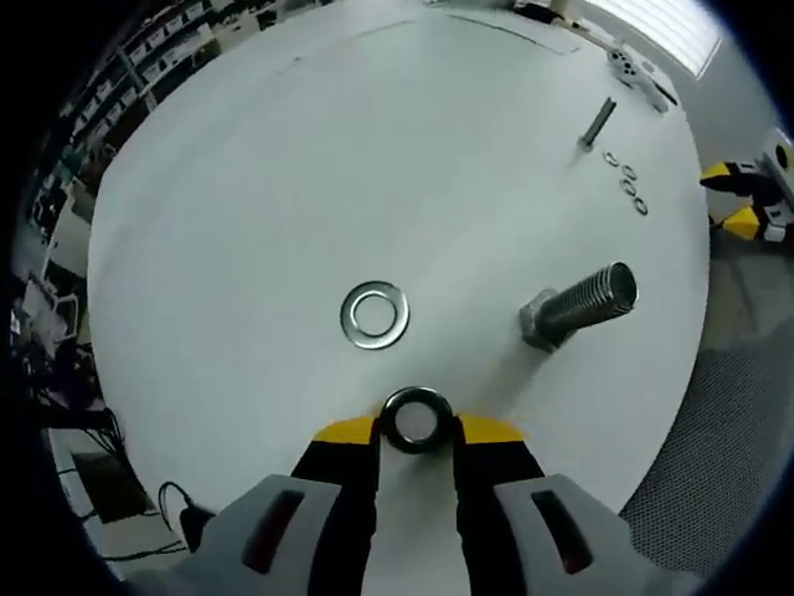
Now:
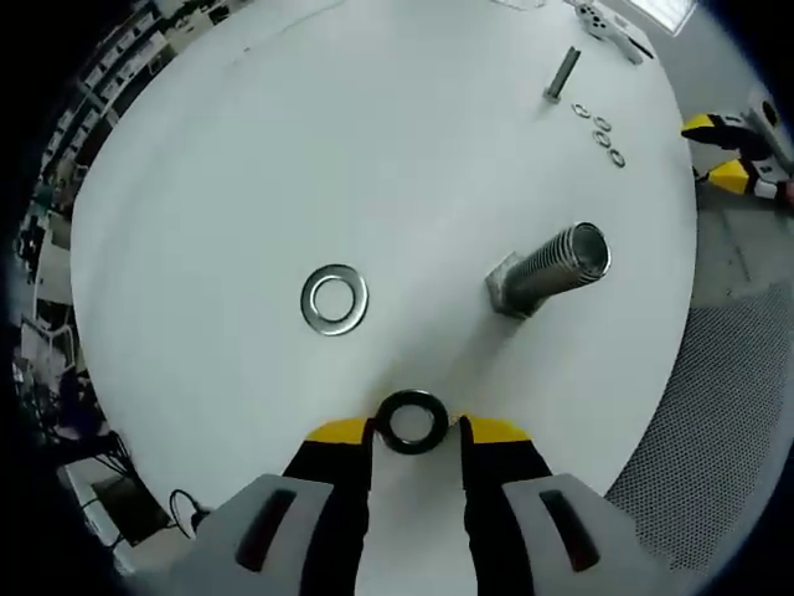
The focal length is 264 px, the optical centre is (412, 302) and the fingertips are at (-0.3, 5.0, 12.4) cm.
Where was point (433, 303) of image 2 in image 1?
[470, 328]
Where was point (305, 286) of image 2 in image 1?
[347, 298]
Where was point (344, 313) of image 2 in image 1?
[383, 329]
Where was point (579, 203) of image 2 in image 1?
[606, 247]
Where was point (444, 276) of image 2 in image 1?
[482, 303]
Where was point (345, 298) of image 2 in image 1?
[386, 315]
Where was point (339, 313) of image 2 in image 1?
[378, 328]
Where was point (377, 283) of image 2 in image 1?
[419, 304]
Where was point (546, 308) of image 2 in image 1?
[574, 341]
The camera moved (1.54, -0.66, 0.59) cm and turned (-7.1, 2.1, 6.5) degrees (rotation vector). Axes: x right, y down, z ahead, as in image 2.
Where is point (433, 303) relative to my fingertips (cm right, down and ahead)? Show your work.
Same point in image 1: (470, 328)
Lens distortion: small
With the camera's turn undone = (470, 328) rotated by (7.1, -2.1, -6.5) degrees = (460, 289)
Parallax in x = 460 - 433 = 27 px
Pixels from centre = 460 - 412 = 48 px
Depth = (focal length * move right - pixels from centre * move ahead) / parallax = (264 * 1.54 - 48 * 0.59) / 27 = (406.56 - 28.32) / 27 = 378.24 / 27 = 14.0 cm
Right of the camera = (x - centre x) * depth / focal length = (433 - 412) * 14.0 / 264 = 1.1 cm
Down from the camera = (y - centre y) * depth / focal length = (303 - 302) * 14.0 / 264 = 0.1 cm
From the fingertips = (right, down, depth) - fingertips = (1.1, 0.1, 14.0) - (-0.3, 5.0, 12.4) = (1.4, -4.9, 1.6) cm
Between the fingers? no
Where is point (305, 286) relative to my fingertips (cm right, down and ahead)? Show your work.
Same point in image 1: (347, 298)
Lens distortion: too large to triangulate
Estimated depth ~ 13.2 cm
Right of the camera ~ -5.7 cm
Down from the camera ~ -0.9 cm
From the fingertips = (right, down, depth) - fingertips = (-5.7, -0.9, 13.2) - (-0.3, 5.0, 12.4) = (-5.4, -5.9, 0.8) cm
Between the fingers? no
